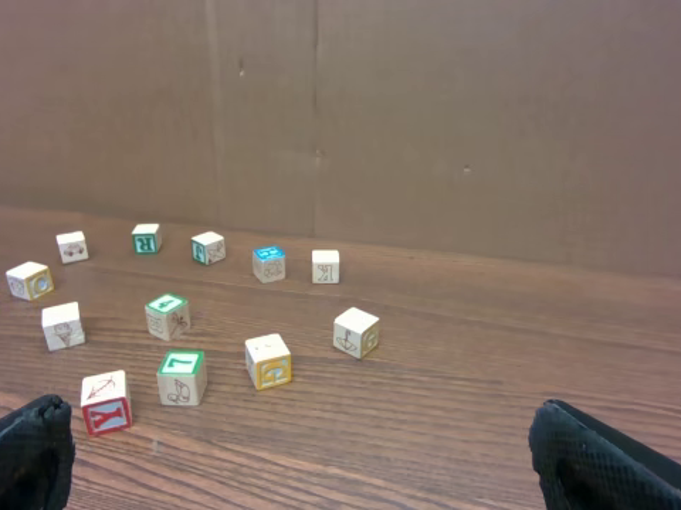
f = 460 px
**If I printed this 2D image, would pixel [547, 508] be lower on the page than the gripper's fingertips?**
yes

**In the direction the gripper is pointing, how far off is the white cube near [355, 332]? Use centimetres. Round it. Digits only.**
26

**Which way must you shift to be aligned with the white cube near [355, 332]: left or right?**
right

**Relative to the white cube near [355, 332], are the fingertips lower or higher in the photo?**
lower

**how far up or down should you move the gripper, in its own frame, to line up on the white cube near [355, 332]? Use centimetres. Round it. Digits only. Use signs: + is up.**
-16

